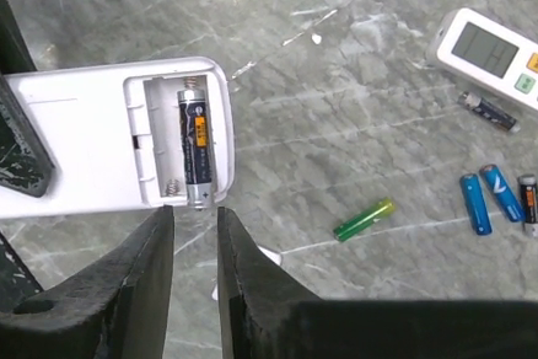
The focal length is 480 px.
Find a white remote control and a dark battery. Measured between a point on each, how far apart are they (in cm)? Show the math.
White remote control: at (473, 46), depth ≈ 29.8 cm
Dark battery: at (527, 183), depth ≈ 32.3 cm
Offset across the image ≈ 10.1 cm
Depth offset = 32.3 − 29.8 = 2.5 cm
Straight-line distance = √(offset across the image² + depth offset²) = √(10.1² + 2.5²) = 10.4 cm
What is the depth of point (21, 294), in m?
0.347
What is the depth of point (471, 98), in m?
0.313
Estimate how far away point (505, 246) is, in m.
0.340
